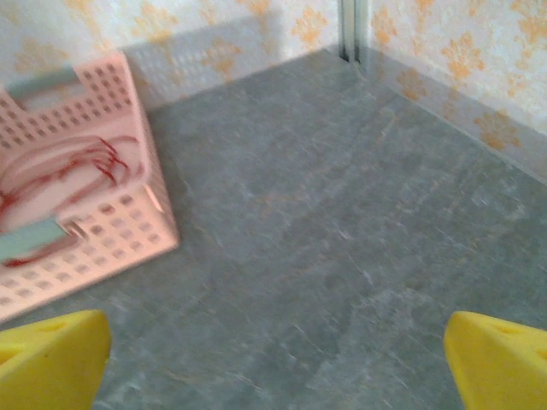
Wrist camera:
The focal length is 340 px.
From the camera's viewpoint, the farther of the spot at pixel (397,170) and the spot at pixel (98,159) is the spot at pixel (98,159).
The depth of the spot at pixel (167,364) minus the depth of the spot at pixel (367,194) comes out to -7.6 centimeters.
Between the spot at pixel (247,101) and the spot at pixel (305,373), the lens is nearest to the spot at pixel (305,373).
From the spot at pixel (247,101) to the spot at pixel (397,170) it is 23.1 centimeters.
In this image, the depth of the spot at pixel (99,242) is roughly 24.8 centimeters.
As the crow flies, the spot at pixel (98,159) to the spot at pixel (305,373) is 34.3 centimeters.
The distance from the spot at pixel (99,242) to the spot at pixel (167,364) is 10.2 centimeters.
